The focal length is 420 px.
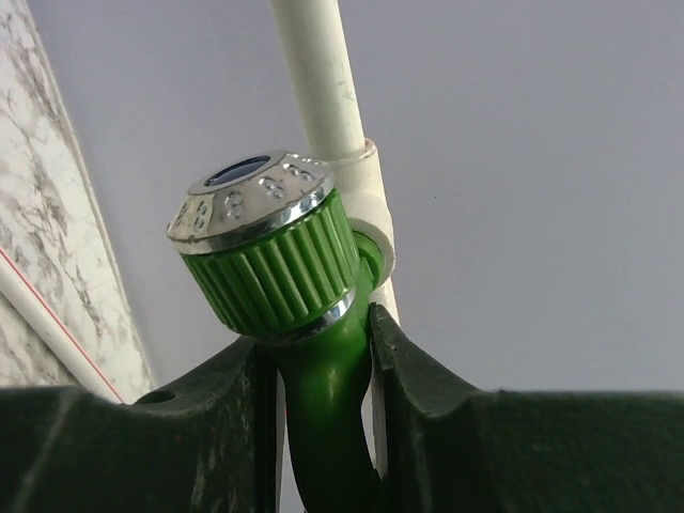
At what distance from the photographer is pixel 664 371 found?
631 millimetres

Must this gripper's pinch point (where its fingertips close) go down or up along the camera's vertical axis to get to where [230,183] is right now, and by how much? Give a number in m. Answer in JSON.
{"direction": "up", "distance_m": 0.037}

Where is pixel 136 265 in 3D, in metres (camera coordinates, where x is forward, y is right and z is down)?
(0.646, -0.324, 0.009)

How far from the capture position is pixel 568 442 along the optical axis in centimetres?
3.1

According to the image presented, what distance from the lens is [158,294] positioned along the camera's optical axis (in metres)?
0.65

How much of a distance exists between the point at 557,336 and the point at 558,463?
2.227ft

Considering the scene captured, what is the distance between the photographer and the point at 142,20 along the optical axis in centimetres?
58.1

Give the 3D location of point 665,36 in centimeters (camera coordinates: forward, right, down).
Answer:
(54.0, 41.7, -29.0)

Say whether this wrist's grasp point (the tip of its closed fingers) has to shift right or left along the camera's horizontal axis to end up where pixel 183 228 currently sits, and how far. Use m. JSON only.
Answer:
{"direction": "left", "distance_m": 0.030}

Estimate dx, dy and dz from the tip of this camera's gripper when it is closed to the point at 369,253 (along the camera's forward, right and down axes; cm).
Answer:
(0.9, 1.5, -2.2)

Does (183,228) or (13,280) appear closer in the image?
(183,228)

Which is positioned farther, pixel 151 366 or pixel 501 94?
pixel 151 366

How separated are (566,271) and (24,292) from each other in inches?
26.87

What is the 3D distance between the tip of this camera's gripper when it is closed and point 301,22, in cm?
10.5

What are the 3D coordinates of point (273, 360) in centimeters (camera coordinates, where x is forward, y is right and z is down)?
(9.7, -1.7, 2.4)

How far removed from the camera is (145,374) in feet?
2.14

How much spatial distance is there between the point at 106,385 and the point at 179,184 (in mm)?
292

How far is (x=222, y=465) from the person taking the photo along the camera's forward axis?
0.06 metres

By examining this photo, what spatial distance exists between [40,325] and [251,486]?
48.8 centimetres

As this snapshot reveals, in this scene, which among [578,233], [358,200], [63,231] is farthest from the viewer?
[578,233]

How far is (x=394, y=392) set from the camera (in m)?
0.07

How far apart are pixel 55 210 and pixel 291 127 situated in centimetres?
32.8

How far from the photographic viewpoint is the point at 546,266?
609mm

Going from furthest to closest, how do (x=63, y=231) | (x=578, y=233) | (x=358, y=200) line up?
(x=578, y=233) > (x=63, y=231) > (x=358, y=200)

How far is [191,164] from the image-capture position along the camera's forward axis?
0.61 metres

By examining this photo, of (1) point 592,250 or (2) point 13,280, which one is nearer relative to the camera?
(2) point 13,280

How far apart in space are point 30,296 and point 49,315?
0.03 m
